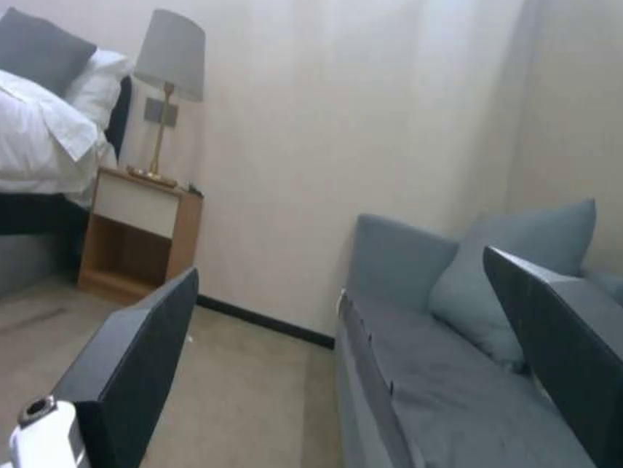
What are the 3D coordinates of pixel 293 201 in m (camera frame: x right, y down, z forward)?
(-0.095, -0.131, 1.930)

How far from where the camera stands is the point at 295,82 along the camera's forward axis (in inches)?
75.10

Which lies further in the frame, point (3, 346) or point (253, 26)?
point (253, 26)

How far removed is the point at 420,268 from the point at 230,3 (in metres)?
1.43

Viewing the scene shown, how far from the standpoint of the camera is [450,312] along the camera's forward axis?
4.629ft

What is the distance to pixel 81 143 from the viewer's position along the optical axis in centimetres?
135.4

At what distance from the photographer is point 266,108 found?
75.39 inches

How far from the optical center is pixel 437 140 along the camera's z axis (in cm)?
191.7

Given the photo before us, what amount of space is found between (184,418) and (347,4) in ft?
5.45

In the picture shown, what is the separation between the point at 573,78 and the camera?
151.0 centimetres

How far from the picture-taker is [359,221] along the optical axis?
5.908ft

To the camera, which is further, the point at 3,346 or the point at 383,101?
the point at 383,101

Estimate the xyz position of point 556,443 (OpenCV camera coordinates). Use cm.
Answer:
(42.7, 27.4, 61.8)

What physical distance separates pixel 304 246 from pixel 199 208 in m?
0.57

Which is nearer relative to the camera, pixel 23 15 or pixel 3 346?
pixel 3 346

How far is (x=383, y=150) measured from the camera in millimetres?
1920

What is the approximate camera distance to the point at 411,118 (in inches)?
75.27

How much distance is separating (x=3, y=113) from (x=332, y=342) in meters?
1.54

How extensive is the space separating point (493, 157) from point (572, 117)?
460 millimetres

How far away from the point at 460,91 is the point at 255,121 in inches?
43.72

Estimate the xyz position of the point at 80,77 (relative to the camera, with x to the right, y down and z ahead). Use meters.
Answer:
(-1.094, -0.555, 1.677)
